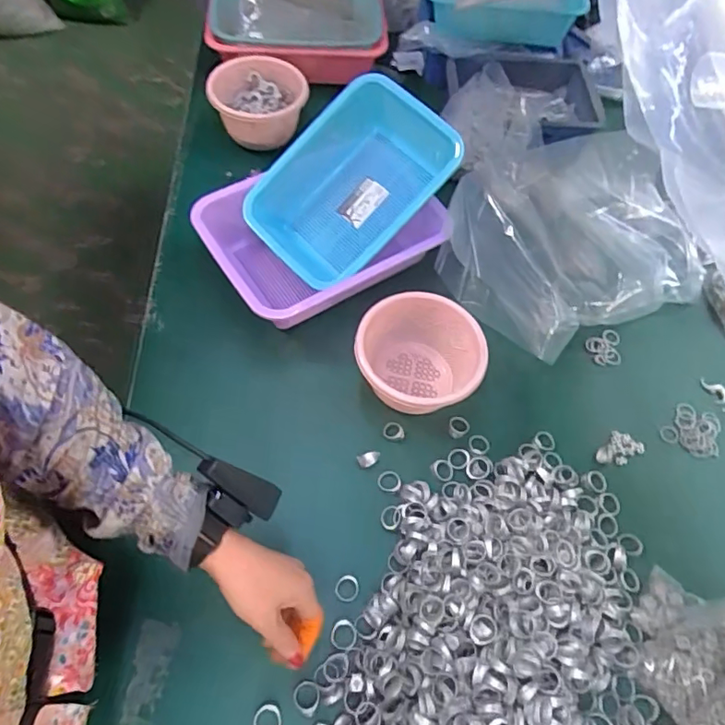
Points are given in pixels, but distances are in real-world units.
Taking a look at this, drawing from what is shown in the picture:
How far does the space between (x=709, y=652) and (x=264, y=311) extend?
0.578 metres

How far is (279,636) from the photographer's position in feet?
1.513

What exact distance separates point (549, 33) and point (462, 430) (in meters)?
0.701

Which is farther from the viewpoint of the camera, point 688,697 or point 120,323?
point 120,323

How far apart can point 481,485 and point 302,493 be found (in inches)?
8.27

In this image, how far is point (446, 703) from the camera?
48.7 centimetres

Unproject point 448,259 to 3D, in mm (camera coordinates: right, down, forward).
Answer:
(120, -143, 753)

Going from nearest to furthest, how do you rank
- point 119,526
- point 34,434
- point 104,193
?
1. point 34,434
2. point 119,526
3. point 104,193

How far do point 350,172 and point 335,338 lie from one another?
0.260m

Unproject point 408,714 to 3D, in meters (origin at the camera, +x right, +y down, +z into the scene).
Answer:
(0.041, 0.314, 0.485)

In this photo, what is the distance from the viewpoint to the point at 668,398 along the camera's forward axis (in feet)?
2.338

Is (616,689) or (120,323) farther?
(120,323)

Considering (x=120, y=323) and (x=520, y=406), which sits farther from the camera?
(x=120, y=323)

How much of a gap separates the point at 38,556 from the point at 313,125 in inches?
24.52

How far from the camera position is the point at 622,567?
1.971ft

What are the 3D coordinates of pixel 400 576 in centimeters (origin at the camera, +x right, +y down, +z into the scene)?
(4.0, 22.5, 57.3)

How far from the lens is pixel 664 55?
10.71 inches

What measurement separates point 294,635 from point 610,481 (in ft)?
1.359

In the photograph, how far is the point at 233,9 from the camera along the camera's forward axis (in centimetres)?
92.7

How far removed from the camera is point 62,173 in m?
1.903

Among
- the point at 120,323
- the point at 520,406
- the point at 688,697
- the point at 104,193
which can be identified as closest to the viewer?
the point at 688,697

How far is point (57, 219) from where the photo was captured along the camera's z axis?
169.5 cm

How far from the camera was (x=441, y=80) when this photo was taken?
966 millimetres
